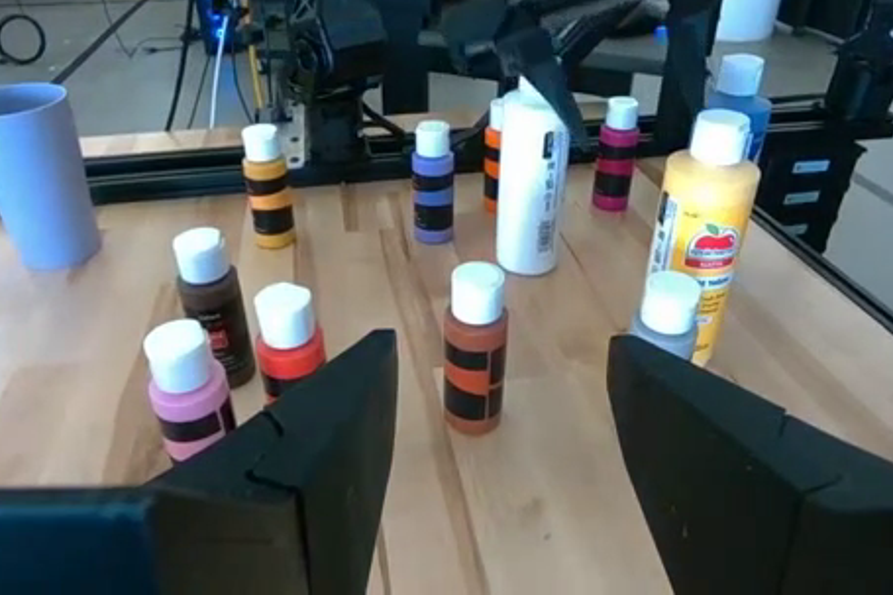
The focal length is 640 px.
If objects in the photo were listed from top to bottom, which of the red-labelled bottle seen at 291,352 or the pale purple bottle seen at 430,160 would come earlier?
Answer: the pale purple bottle
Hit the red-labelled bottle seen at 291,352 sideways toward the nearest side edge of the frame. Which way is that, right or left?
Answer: left
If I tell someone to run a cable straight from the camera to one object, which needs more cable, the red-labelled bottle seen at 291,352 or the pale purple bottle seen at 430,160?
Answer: the pale purple bottle
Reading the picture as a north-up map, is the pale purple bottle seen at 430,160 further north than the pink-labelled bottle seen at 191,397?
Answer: yes
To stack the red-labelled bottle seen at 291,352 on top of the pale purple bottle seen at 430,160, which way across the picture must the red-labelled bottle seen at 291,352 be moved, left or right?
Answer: right
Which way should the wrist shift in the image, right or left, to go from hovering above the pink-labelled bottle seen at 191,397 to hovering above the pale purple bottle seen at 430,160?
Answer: right
